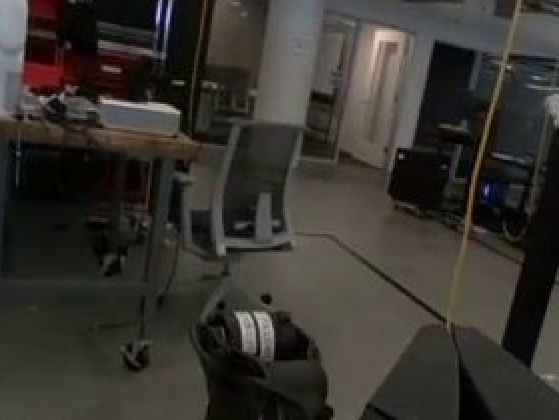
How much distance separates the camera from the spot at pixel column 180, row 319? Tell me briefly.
3.44 metres from the camera.

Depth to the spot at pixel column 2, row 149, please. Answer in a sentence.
The camera is 2.53 metres from the spot at pixel column 2, row 149.

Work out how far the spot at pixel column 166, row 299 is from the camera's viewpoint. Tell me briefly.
About 3.65 metres from the camera.

